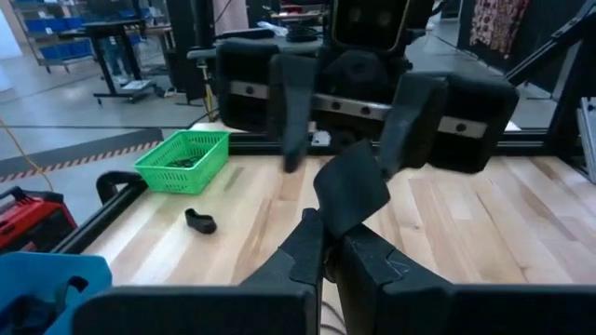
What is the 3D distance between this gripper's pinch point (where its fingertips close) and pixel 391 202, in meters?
0.362

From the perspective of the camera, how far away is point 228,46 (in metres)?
0.189

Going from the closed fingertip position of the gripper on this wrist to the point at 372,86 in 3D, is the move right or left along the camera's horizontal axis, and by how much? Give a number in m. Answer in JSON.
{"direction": "right", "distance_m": 0.037}

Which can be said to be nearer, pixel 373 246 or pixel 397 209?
pixel 373 246

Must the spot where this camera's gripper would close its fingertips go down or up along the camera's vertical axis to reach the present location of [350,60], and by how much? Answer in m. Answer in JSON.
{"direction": "up", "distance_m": 0.090}

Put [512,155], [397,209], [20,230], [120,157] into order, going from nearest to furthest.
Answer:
[397,209], [512,155], [20,230], [120,157]

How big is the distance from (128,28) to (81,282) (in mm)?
4738

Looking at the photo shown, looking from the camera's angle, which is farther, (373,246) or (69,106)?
(69,106)

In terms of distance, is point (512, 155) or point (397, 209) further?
point (512, 155)

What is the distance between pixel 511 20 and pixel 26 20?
6432mm

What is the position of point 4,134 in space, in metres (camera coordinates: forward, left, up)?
(3.203, 3.175, 0.386)

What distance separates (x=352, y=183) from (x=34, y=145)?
391.1 centimetres

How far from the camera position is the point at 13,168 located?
8.309ft

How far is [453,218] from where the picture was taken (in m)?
0.408

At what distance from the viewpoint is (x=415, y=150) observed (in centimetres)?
18.4

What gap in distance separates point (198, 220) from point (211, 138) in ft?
0.735

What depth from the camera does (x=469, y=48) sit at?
15.119 feet

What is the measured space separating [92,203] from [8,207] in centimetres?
73.7

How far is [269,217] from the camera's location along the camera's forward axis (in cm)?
43.4

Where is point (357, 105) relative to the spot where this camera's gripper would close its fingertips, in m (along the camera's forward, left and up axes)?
(0.087, -0.027, 0.061)

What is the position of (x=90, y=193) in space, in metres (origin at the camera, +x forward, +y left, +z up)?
(2.134, 1.498, -0.162)

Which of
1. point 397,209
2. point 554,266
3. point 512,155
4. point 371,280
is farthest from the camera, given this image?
point 512,155

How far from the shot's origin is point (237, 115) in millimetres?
212

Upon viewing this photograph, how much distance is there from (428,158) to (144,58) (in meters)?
5.807

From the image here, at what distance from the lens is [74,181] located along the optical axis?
7.541 feet

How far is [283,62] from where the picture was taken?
17.6 centimetres

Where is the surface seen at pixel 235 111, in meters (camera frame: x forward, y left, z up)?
(0.211, 0.046, 0.041)
